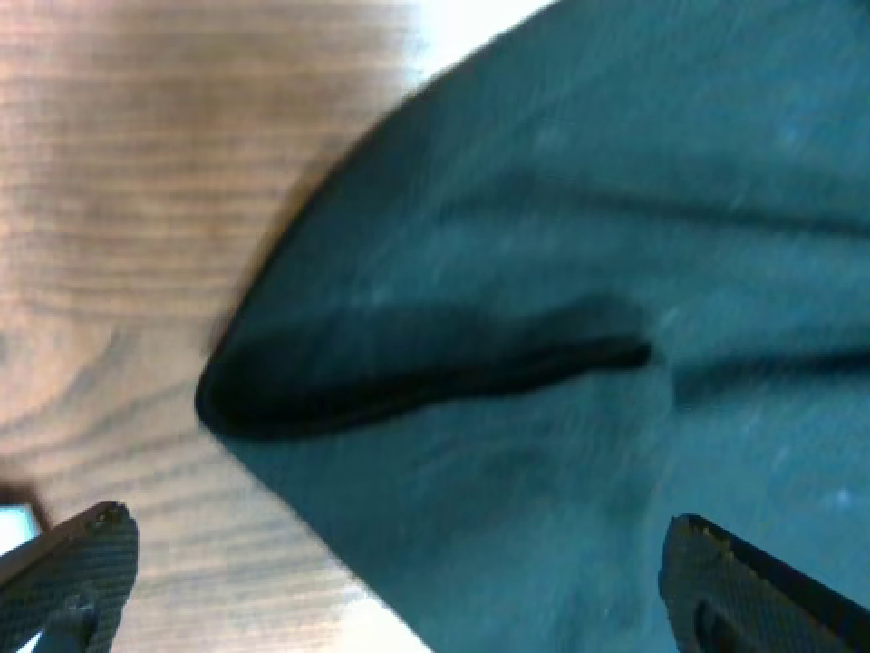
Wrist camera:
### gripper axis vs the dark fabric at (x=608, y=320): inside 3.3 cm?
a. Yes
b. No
b

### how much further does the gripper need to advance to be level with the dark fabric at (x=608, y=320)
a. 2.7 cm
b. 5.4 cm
b

